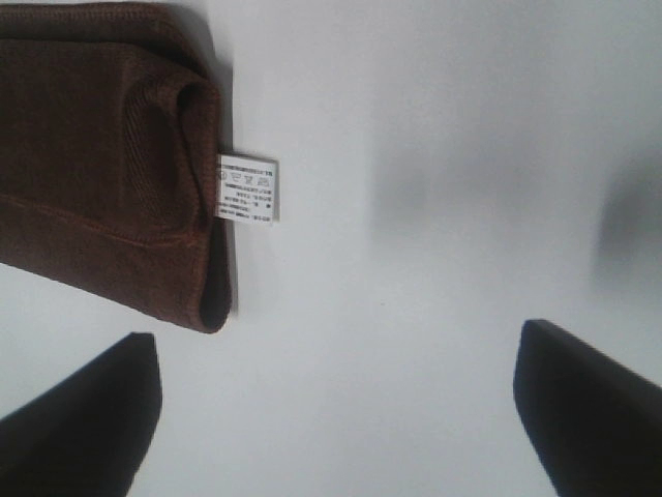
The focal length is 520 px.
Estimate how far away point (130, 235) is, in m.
0.220
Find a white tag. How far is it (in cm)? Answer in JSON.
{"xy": [246, 180], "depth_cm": 20.1}
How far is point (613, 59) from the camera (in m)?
0.137
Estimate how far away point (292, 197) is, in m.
0.197
